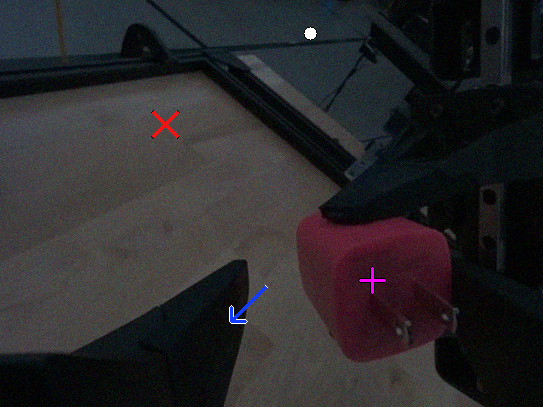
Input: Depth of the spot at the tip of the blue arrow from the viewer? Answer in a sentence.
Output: Measured from the camera, the spot at the tip of the blue arrow is 91 mm away.
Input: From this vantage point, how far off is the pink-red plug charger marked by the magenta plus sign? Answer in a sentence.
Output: The distance from the camera to the pink-red plug charger marked by the magenta plus sign comes out to 93 mm.
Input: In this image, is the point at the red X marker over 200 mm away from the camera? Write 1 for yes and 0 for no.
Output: 1
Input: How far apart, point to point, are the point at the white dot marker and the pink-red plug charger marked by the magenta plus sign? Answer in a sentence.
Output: A straight line from the point at the white dot marker to the pink-red plug charger marked by the magenta plus sign would be 4648 mm long.
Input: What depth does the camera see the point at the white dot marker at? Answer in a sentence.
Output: The point at the white dot marker has a depth from the camera of 4262 mm.
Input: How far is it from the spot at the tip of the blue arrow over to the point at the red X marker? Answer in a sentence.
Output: The 3D distance between the spot at the tip of the blue arrow and the point at the red X marker comes to 407 mm.
